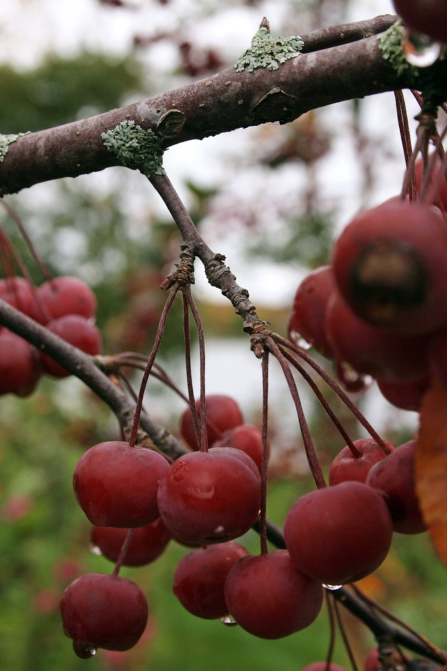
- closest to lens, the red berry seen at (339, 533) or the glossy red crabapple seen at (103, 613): The red berry
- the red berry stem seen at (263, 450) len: 3.8 cm
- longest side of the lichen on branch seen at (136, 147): 1.5 cm
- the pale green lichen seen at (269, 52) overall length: 1.4 cm
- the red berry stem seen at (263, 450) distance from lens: 17.0 cm
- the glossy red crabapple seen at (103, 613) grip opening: 1.6 cm
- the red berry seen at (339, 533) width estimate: 1.9 cm
